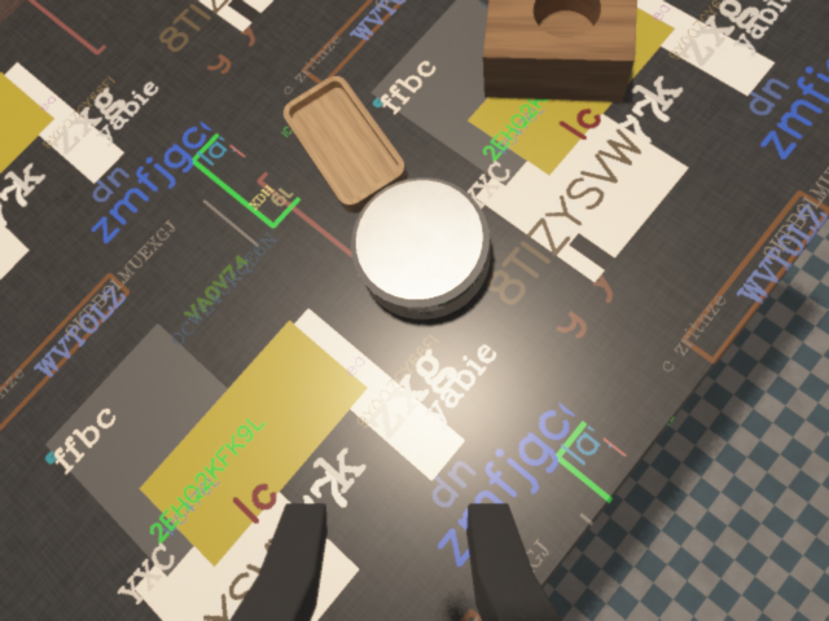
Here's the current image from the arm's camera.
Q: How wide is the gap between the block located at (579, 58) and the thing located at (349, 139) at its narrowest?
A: 7.4cm.
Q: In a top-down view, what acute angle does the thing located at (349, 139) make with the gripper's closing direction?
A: 58°.
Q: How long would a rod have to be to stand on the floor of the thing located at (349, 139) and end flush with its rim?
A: 0.8cm.
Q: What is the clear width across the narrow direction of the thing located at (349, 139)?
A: 4.3cm.
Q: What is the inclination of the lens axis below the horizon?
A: 72°.
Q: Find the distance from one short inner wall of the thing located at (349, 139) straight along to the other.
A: 8.7cm.
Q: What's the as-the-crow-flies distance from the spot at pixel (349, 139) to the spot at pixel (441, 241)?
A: 11.8cm.
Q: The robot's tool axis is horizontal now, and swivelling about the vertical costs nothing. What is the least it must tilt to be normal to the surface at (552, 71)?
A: 0°.
